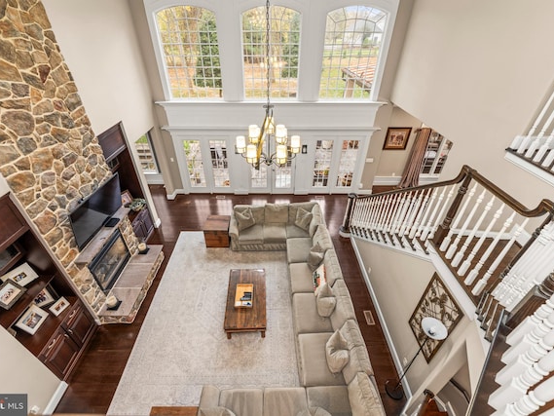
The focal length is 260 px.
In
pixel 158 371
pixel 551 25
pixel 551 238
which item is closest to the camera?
pixel 551 238

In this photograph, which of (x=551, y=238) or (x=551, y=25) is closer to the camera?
(x=551, y=238)

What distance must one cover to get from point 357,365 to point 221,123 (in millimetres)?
6199

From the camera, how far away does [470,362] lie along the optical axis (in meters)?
2.53

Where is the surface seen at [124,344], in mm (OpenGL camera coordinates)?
(-2624, -2331, -4352)

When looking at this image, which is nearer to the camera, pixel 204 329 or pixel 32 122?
pixel 32 122

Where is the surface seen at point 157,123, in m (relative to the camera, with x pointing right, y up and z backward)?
(-3.31, 2.33, -7.01)

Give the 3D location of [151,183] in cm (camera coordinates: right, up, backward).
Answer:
(-425, 82, -860)

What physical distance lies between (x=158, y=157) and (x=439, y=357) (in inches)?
301

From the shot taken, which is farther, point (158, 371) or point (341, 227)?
point (341, 227)

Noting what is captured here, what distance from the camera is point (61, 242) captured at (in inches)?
146

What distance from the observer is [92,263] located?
429 centimetres

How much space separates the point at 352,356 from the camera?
3.38 meters

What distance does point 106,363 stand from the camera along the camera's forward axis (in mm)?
4084

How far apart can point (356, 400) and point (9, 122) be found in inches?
208

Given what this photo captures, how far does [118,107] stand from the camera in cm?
517

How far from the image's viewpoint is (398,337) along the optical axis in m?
4.23

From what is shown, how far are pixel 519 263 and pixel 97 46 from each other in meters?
6.68

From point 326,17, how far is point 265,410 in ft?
24.0

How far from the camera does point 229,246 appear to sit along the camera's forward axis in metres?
6.28

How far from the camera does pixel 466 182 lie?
2.74 meters

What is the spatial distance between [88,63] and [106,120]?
3.08 feet

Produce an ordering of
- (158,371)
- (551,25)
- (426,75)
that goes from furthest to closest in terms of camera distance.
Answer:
(426,75) → (158,371) → (551,25)
